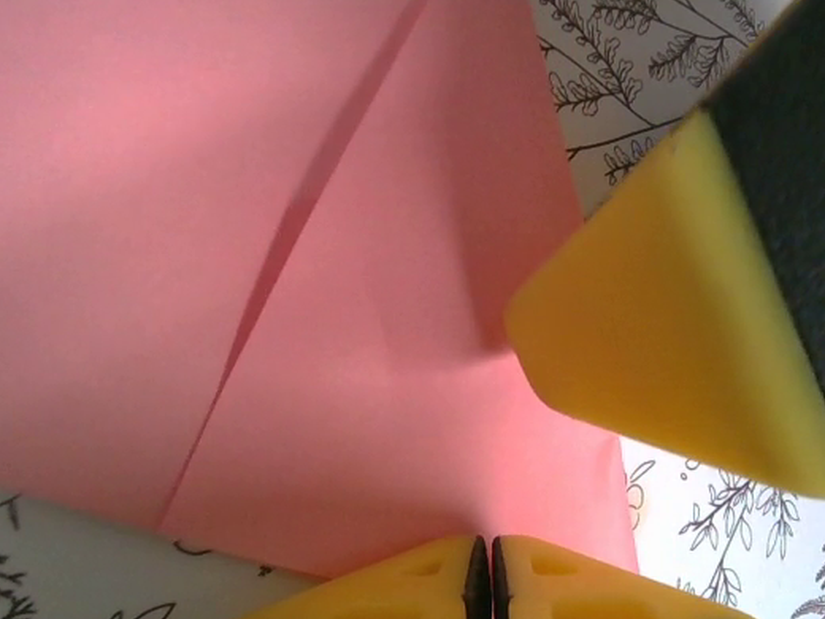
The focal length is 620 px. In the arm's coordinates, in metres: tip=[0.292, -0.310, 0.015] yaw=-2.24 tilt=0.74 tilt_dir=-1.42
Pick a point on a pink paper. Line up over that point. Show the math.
Pink paper: at (267, 192)
Going straight down, the gripper lands at: (477, 557)
Error right in the image ~ -0.033 m
Error up in the image ~ 0.053 m
Image right, in the arm's axes = (cos(yaw), sin(yaw)) = (cos(-2.24), sin(-2.24)) = (-0.620, -0.784)
Image up, in the arm's axes = (-sin(yaw), cos(yaw)) = (0.784, -0.620)
Move = error right * image right + error up * image up = -0.033 * (-0.620, -0.784) + 0.053 * (0.784, -0.620) = (0.062, -0.007) m
Goal = tip + move = (0.292, -0.310) + (0.062, -0.007) = (0.354, -0.317) m
Distance to move = sqrt(0.062**2 + (-0.007)**2) = 0.062 m
Lined up already (within 0.02 m)? 0.062 >= 0.02, so no
